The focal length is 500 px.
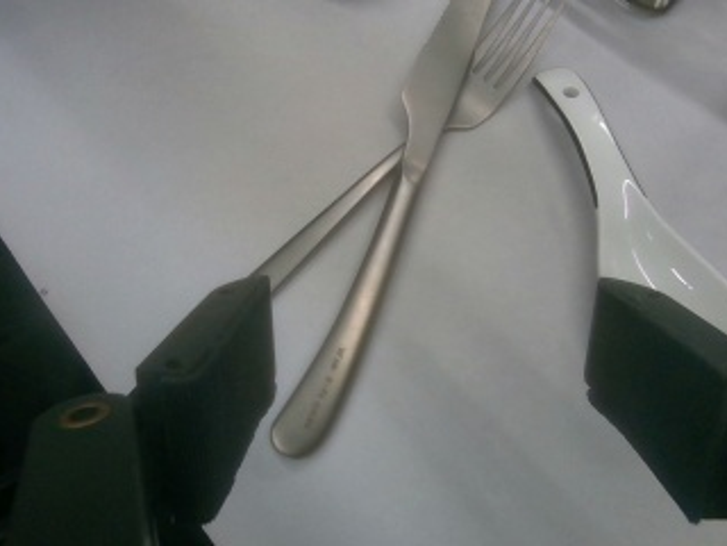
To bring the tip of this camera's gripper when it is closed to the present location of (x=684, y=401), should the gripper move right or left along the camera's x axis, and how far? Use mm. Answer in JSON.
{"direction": "right", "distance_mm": 33}

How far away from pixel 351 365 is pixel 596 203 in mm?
104

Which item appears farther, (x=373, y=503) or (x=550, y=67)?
(x=550, y=67)

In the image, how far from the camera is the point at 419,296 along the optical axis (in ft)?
0.589

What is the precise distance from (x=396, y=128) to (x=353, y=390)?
0.106 m

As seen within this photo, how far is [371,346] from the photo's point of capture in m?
0.176

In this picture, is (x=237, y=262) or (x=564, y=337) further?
(x=237, y=262)

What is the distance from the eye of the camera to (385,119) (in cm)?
20.4

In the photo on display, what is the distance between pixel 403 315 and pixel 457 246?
0.109 feet

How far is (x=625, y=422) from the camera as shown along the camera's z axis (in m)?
0.084

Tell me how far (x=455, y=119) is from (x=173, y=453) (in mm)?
169

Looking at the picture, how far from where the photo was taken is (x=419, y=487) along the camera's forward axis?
16.0 centimetres

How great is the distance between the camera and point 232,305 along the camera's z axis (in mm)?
85

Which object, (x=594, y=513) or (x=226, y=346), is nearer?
(x=226, y=346)

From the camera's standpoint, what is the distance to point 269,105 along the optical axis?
21.2 cm

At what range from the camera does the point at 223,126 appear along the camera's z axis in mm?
211

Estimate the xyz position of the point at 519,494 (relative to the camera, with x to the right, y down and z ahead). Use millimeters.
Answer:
(50, 71, 156)

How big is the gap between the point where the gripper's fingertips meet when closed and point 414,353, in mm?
65

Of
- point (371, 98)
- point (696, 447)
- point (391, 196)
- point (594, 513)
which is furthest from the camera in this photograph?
point (371, 98)

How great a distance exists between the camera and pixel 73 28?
0.777ft

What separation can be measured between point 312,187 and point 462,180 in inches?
2.33

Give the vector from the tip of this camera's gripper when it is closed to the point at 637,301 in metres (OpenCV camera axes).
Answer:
(0.033, -0.002, -0.029)

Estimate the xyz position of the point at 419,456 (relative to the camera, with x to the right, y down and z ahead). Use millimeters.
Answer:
(19, 61, 163)

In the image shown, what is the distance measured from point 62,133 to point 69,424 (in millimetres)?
197

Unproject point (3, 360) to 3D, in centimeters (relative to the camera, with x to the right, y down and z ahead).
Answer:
(-17.3, 4.2, 24.4)

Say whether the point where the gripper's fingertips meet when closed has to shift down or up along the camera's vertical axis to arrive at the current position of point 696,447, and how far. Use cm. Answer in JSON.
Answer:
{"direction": "down", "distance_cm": 1.8}

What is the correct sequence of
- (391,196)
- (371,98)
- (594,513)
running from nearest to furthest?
(594,513), (391,196), (371,98)
